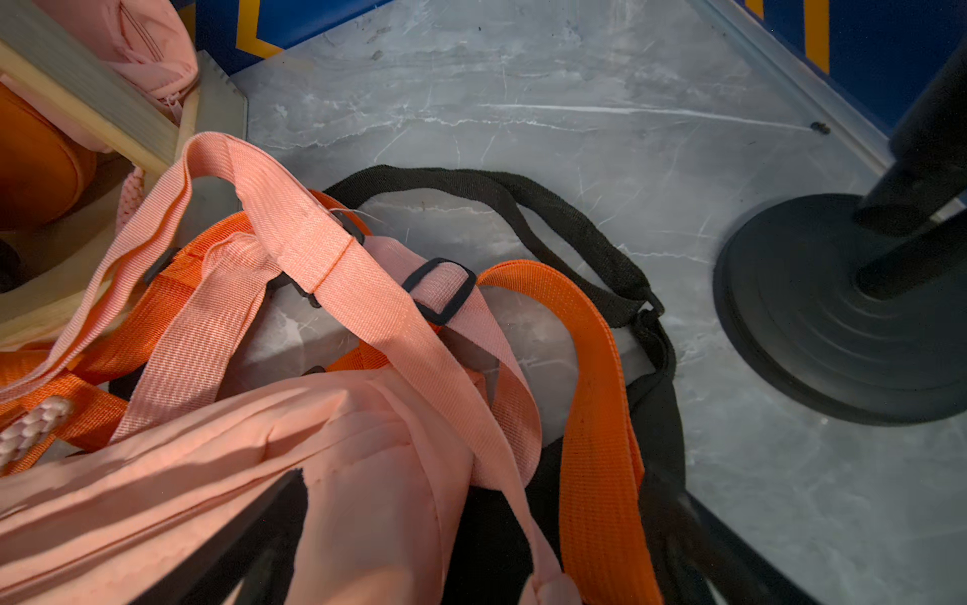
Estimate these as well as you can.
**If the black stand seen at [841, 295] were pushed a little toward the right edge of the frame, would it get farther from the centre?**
yes

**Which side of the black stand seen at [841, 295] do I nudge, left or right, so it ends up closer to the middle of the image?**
right

